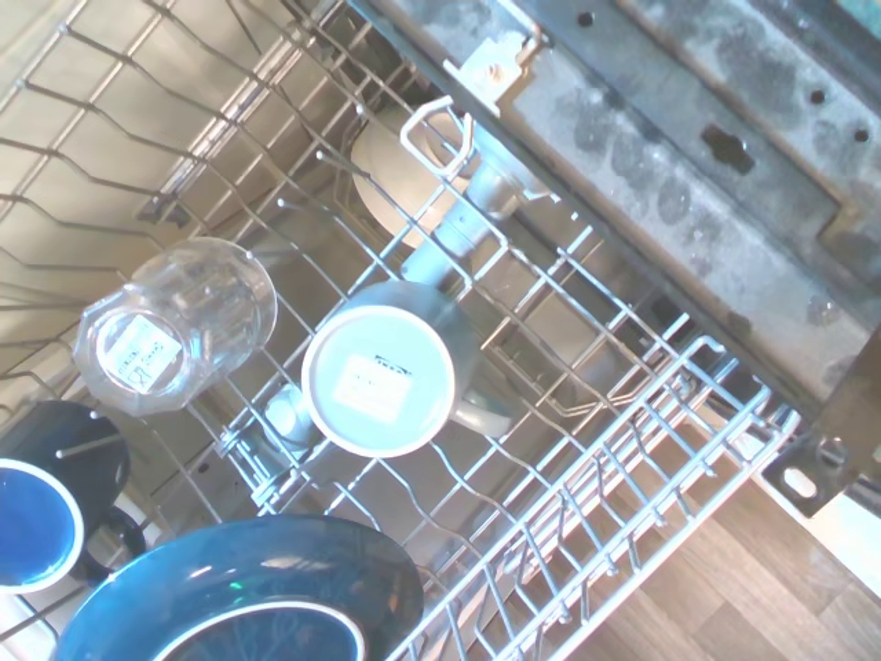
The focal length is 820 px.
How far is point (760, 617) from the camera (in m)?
1.075
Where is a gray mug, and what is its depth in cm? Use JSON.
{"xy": [379, 382], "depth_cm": 40.5}
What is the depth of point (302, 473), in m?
0.520
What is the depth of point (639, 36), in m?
0.298
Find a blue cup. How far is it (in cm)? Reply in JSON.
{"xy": [35, 503], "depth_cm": 47.6}
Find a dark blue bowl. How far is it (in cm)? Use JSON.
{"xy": [234, 606], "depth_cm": 42.6}
